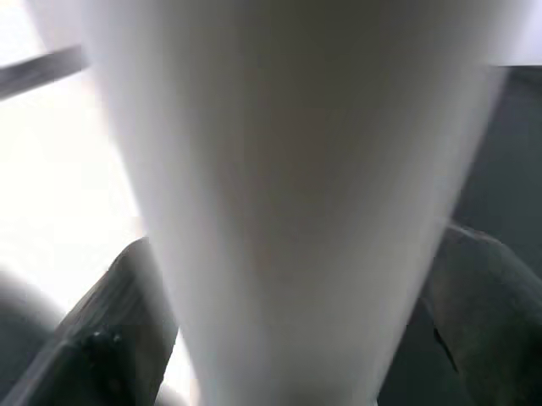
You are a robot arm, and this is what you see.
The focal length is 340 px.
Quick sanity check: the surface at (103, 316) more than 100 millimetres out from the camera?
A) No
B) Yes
A
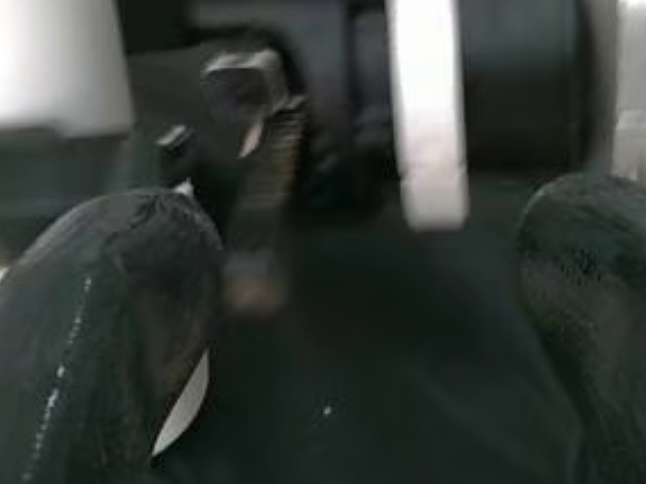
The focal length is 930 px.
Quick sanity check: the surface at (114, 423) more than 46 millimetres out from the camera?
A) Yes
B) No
A
